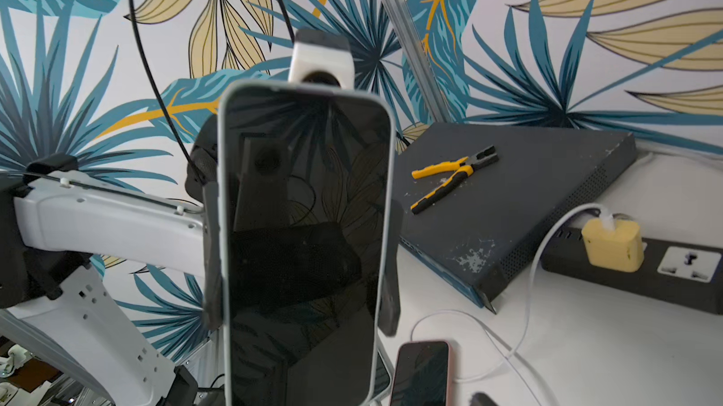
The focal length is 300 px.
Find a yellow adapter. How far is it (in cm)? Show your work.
Location: (612, 246)
Edges: (610, 269), (614, 220)
Span in the image = √((614 − 610)² + (269 − 220)²) = 49 px
Real span ≈ 5.0 cm
Depth = focal length × real span ÷ span in the image = 300 × 5.0 ÷ 49 = 30.6 cm
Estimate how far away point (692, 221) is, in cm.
33.7
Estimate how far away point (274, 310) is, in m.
0.137
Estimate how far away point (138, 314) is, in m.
0.700
